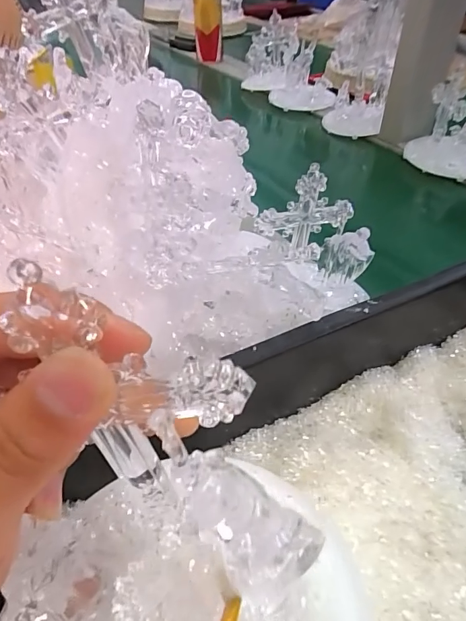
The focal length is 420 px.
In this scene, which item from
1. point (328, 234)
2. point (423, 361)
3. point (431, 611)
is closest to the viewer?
point (431, 611)

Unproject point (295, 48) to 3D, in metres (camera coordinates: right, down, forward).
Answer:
(0.119, -0.495, 0.797)

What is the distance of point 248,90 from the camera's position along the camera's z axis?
0.903 meters

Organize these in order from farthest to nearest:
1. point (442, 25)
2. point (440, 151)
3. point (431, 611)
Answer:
point (440, 151)
point (442, 25)
point (431, 611)

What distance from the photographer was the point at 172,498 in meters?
0.151

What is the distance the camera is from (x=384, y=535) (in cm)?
23.8

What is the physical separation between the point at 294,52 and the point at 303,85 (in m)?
0.060

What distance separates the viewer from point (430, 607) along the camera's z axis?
21.6 centimetres

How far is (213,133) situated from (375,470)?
0.702 feet

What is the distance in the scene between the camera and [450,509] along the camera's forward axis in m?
0.247

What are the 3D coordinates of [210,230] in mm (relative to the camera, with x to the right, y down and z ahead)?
(-16, -58, 305)

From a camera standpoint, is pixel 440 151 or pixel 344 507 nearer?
pixel 344 507

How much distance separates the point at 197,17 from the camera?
3.427 ft

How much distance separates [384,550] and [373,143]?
636 millimetres

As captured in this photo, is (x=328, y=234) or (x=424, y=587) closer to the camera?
(x=424, y=587)

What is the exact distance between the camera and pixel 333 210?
35.4 centimetres

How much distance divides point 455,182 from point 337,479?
51.5cm

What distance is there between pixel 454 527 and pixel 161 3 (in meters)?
1.892

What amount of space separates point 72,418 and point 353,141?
28.75 inches

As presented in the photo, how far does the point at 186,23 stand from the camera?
1.306 metres

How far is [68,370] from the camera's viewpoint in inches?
3.91

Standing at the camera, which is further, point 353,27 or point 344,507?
point 353,27

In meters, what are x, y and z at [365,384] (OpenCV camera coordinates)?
(0.095, 0.052, 0.300)
